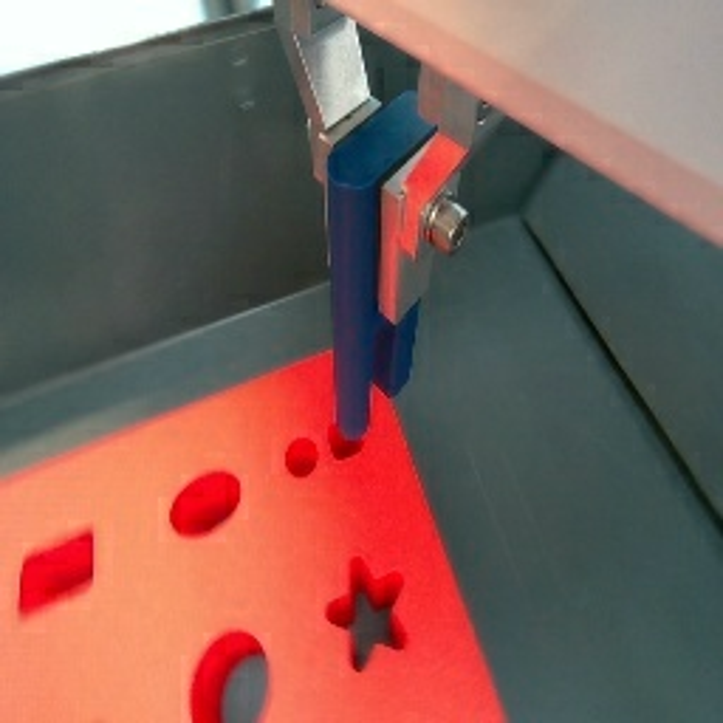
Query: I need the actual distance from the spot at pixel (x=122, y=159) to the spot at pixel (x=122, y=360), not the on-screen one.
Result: ~115 mm
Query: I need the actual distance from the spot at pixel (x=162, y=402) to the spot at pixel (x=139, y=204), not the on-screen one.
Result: ~104 mm
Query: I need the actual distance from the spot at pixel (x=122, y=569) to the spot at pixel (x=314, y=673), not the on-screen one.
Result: ~103 mm
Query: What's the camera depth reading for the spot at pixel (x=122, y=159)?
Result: ~278 mm
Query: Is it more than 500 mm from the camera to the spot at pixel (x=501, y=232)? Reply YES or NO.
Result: NO
